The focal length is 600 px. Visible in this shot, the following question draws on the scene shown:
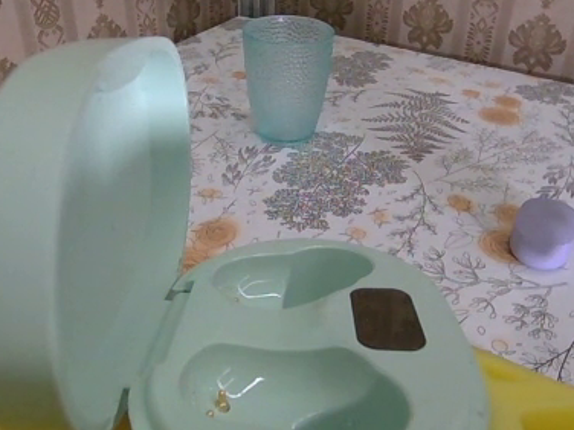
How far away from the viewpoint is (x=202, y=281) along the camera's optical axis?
8.7 centimetres

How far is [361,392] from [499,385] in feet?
0.06

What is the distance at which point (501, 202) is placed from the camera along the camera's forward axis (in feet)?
1.51

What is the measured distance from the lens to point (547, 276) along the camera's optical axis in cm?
38.9

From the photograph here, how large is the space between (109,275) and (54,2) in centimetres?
58.0

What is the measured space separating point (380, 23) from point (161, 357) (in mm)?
795

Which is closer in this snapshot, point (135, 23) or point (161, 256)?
point (161, 256)

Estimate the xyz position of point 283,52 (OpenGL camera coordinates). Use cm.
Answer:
(-0.3, 12.8, -46.0)

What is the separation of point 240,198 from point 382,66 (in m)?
0.32

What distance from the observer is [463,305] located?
366 millimetres

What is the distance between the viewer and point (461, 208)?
1.484ft

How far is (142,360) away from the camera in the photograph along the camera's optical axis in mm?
71

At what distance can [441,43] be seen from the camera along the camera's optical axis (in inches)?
30.36

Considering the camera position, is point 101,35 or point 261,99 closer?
point 261,99

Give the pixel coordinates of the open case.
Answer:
(312, 385)

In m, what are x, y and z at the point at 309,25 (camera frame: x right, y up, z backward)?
(0.019, 0.167, -0.510)

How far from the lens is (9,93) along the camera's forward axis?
0.05 m

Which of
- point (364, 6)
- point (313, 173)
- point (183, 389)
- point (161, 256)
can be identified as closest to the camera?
point (183, 389)
